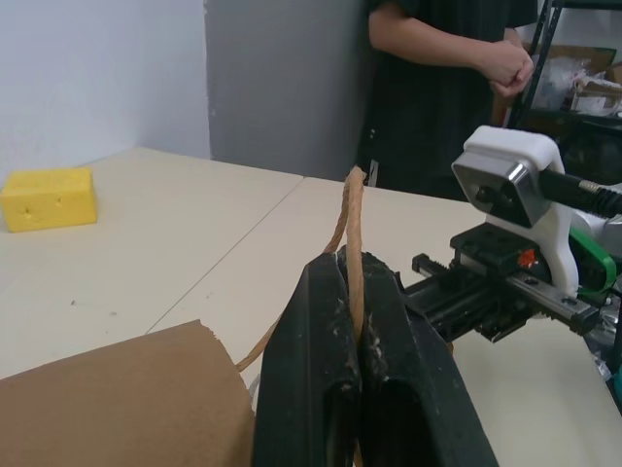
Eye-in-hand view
[request] The surface at (x=417, y=98) and the surface at (x=440, y=303): which of them is farther from the lens?
[reply] The surface at (x=417, y=98).
[request] Estimate the camera's range to the surface at (x=531, y=142).
[reply] Approximately 17.5 centimetres.
[request] Is the separation between the surface at (x=75, y=305) and the camera under 50 centimetres?
[reply] Yes.
[request] Is the surface at (x=605, y=278) less than 30 centimetres from the camera?
[reply] Yes.
[request] Say the depth of the surface at (x=461, y=54).
[reply] Approximately 82.3 centimetres.
